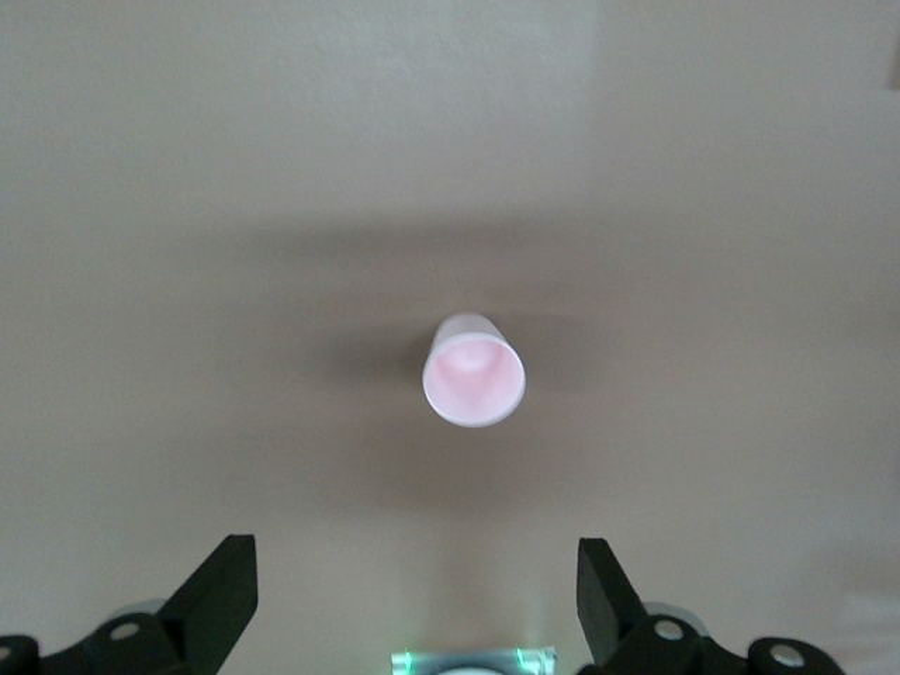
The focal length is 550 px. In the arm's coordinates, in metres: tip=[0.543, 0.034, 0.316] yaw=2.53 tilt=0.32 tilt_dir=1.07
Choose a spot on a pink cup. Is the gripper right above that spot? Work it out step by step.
Pink cup: pixel (467, 352)
Where the gripper would land: (425, 266)
Gap right in the picture ≈ 0.033 m
Gap up in the picture ≈ -0.073 m
Picture right, in the arm's axes = (cos(yaw), sin(yaw)) = (cos(2.53), sin(2.53)) = (-0.819, 0.574)
Picture up, in the arm's axes = (-sin(yaw), cos(yaw)) = (-0.574, -0.819)
Move = gap right × picture right + gap up × picture up = 0.033 × (-0.819, 0.574) + (-0.073) × (-0.574, -0.819) = (0.015, 0.079) m
New position = tip + move = (0.543, 0.034) + (0.015, 0.079) = (0.558, 0.113) m
Length of the move = √(0.015² + 0.079²) = 0.080 m
Lined up (within 0.02 m)? 0.080 ≥ 0.02, so no
